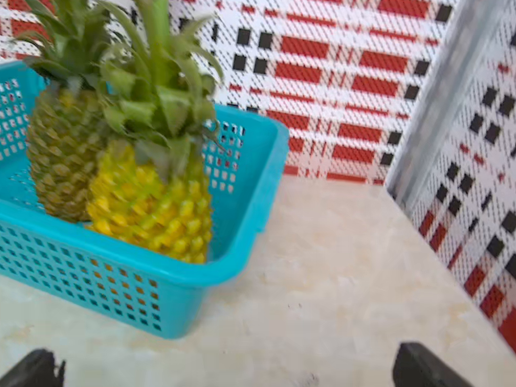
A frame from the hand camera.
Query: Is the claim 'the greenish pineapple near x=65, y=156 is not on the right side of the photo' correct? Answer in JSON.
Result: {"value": "yes"}
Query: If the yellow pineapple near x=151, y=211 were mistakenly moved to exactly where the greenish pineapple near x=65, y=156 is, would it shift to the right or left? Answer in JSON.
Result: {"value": "left"}
